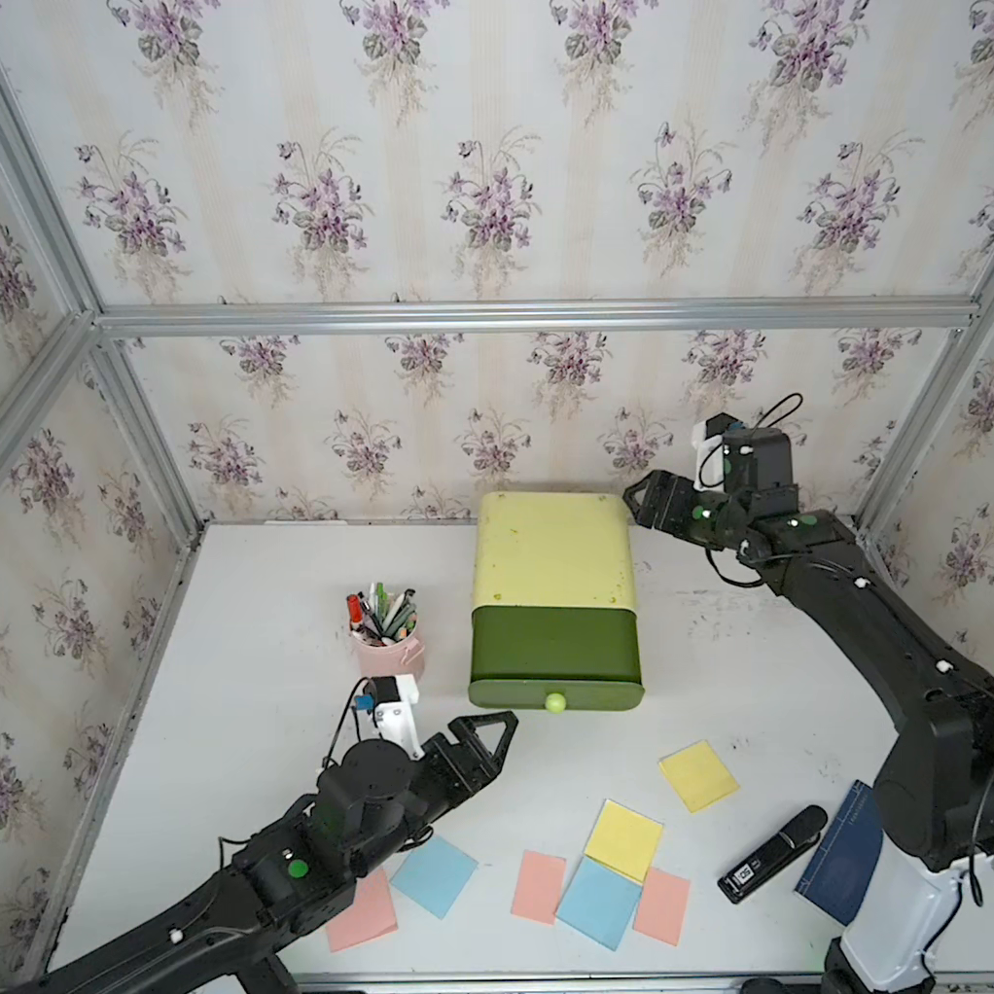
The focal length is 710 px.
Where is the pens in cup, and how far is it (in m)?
(375, 615), 0.982 m
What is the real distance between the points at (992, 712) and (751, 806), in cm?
43.2
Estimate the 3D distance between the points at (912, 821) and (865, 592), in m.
0.179
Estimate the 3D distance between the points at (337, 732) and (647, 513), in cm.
43.7
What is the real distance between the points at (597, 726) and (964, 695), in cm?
54.0
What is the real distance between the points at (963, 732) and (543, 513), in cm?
55.4
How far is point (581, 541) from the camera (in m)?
0.898
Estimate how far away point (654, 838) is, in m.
0.880
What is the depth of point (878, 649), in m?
0.545
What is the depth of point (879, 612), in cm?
56.9
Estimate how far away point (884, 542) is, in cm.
125.0
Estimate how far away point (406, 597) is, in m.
0.964
